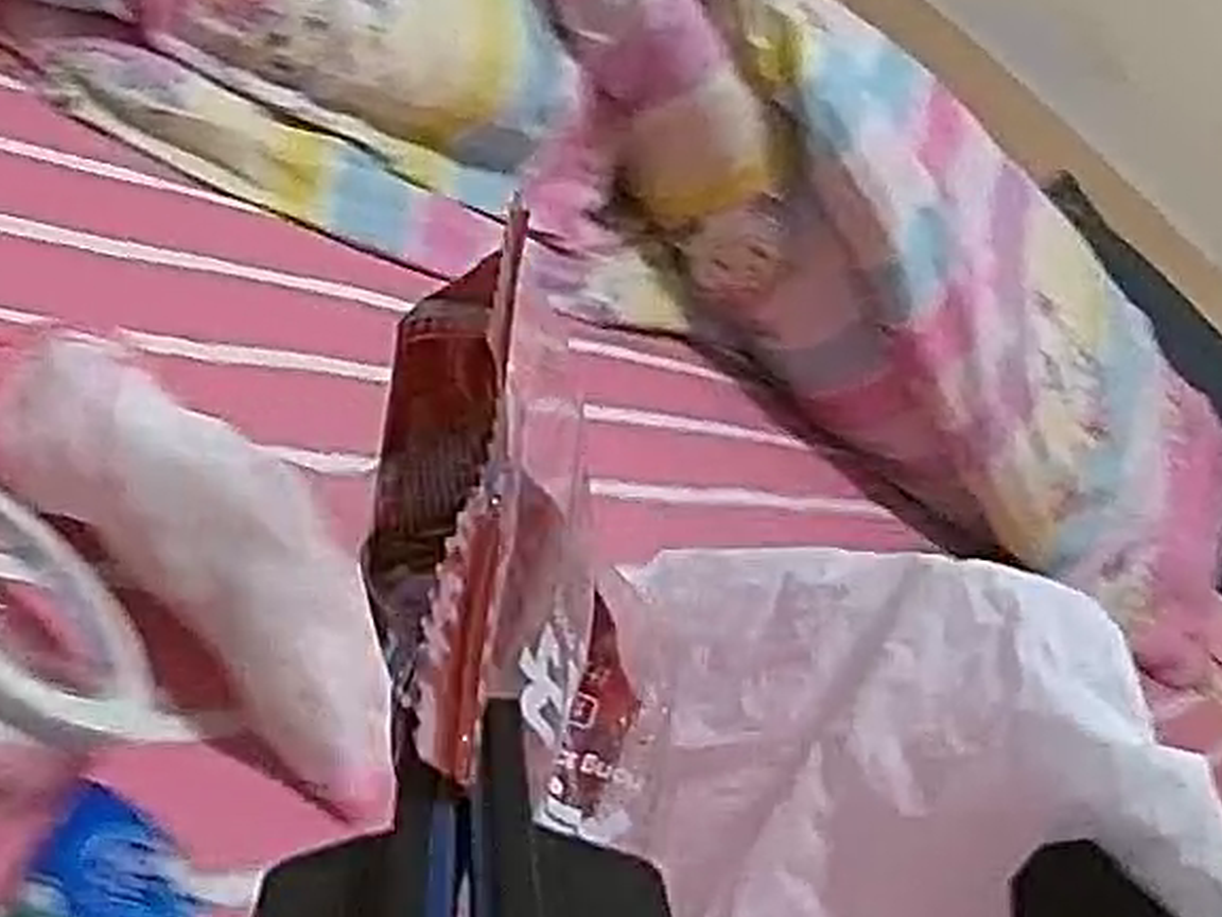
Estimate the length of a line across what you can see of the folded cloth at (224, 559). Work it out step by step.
Physical span: about 6.7 cm
Edge pixels: (166, 615), (311, 477)
Span in the image = sqrt((311 - 166)^2 + (615 - 477)^2) = 200 px
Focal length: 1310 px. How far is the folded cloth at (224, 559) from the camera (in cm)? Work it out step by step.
Depth = focal length * physical span / span in the image = 1310 * 6.7 / 200 = 43.9 cm
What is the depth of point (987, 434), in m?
1.010
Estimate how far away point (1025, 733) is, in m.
0.177
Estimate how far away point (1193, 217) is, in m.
1.734
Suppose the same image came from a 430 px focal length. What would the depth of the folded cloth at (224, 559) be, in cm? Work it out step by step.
Depth = focal length * physical span / span in the image = 430 * 6.7 / 200 = 14.4 cm
